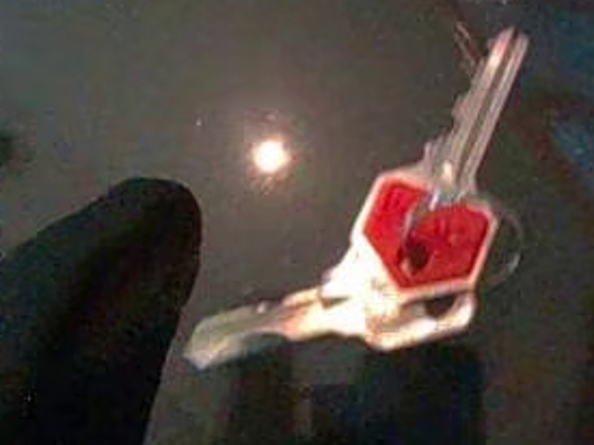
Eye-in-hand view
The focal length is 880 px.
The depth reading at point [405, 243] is 14.6 cm.
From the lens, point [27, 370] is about 6.9 cm away.
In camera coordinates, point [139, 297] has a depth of 8.6 cm.
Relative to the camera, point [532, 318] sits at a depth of 14.1 cm.
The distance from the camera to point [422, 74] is 15.4 cm.
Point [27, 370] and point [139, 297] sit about 1.9 cm from each other.
